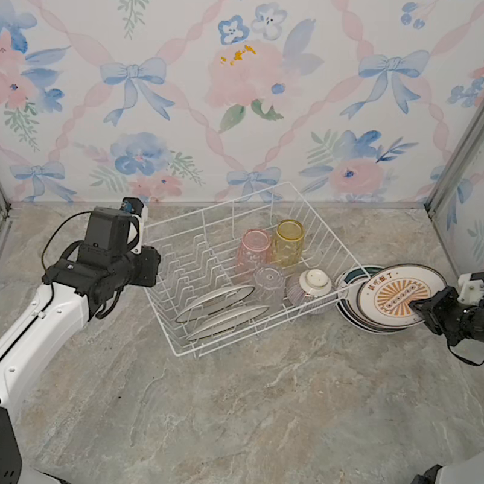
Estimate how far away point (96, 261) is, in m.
0.644
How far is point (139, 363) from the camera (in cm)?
94.4
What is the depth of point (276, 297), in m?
0.961
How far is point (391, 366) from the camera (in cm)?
94.5
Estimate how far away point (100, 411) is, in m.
0.879
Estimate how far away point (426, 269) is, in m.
0.964
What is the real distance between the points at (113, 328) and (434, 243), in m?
0.834
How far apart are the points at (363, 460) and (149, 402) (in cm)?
41.3
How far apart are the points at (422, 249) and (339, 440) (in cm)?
55.2
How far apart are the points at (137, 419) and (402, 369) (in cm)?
55.6
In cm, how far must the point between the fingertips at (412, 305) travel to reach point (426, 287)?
5.0
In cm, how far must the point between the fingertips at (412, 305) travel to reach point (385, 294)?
6.0
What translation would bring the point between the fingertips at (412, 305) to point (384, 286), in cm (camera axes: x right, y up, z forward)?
-3.0, 3.2, 6.6
